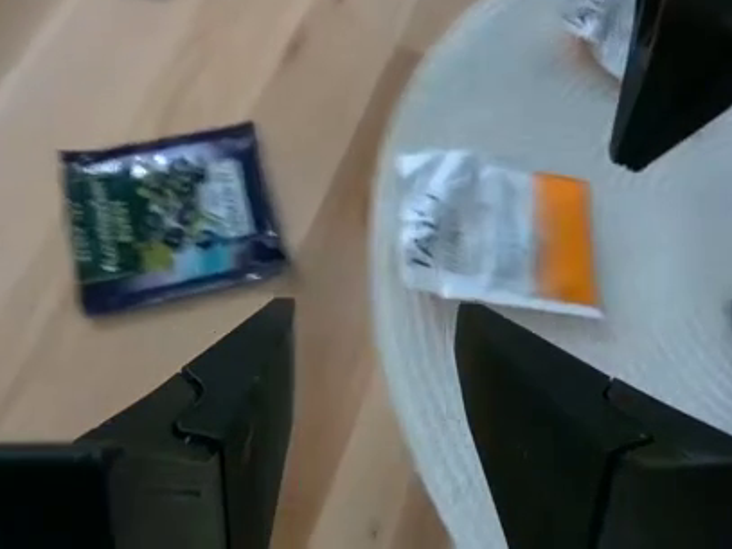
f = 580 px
the white-and-orange sachet @ column 502, row 234 lateral offset from jaws: right by 5.6 cm
camera-to-white-and-orange sachet @ column 502, row 234 distance: 23.3 cm
